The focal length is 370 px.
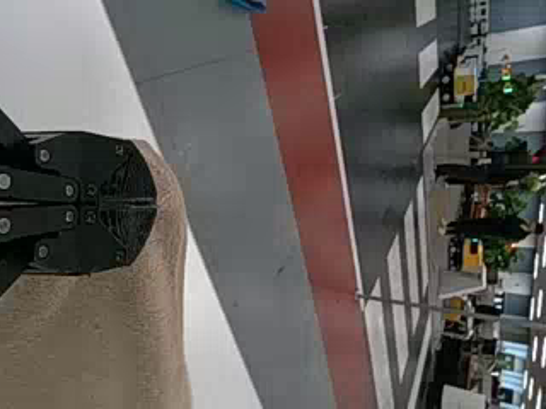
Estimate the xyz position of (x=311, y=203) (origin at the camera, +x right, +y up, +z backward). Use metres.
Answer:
(0.269, 0.006, -2.585)

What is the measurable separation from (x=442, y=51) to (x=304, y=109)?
680.9 centimetres

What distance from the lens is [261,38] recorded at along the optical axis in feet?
6.551

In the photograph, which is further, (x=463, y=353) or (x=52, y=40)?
(x=463, y=353)

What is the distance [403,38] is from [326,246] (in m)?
3.473

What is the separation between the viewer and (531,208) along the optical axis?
10.101m

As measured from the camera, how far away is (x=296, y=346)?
8.086ft

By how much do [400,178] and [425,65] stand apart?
2598 mm

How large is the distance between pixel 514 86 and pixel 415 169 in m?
4.125

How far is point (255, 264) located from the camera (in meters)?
2.008

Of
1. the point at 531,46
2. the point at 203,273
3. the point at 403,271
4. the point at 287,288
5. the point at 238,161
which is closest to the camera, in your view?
the point at 203,273

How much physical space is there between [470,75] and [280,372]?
295.71 inches

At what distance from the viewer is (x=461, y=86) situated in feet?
24.754

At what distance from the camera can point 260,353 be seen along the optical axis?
2084mm

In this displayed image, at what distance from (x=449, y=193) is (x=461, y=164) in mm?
2018

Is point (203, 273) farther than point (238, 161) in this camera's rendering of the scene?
No

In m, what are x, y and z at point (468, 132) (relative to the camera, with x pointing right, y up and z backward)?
(4.492, 1.669, -8.363)

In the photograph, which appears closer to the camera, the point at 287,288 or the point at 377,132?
the point at 287,288

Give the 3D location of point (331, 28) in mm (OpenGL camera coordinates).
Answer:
(454, 1363, -2824)

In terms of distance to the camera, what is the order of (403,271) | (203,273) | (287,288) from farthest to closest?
(403,271)
(287,288)
(203,273)

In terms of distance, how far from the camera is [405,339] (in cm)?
530.9

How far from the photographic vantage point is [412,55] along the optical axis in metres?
5.255

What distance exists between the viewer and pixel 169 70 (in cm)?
145.1
